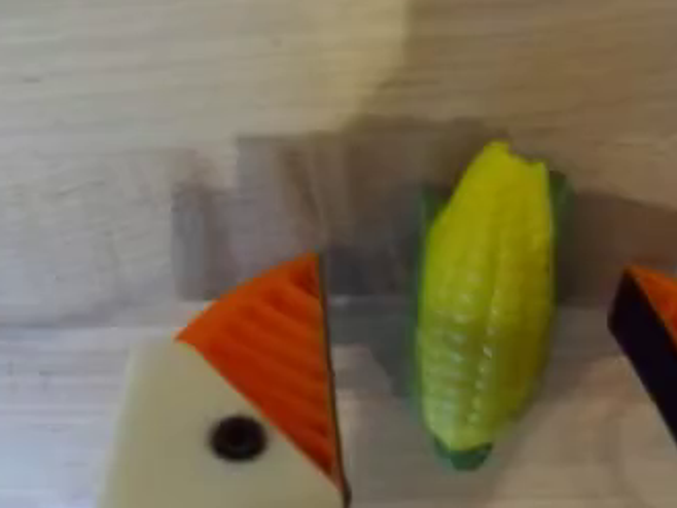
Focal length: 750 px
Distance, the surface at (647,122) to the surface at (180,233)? I get 11.8 cm.
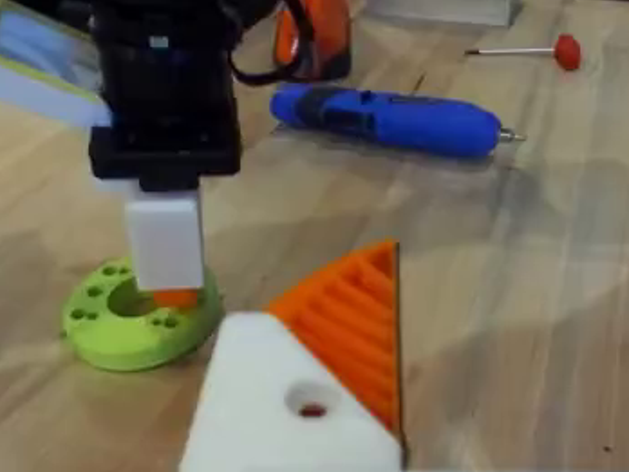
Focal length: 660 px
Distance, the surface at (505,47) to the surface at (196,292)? I get 51.3 cm.
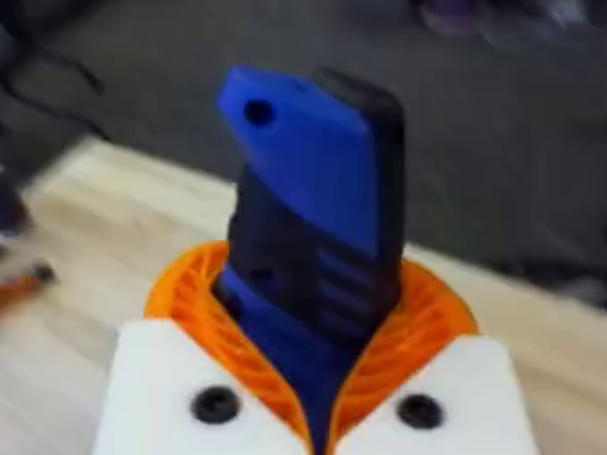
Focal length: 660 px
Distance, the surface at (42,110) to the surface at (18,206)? I get 245.0 cm.
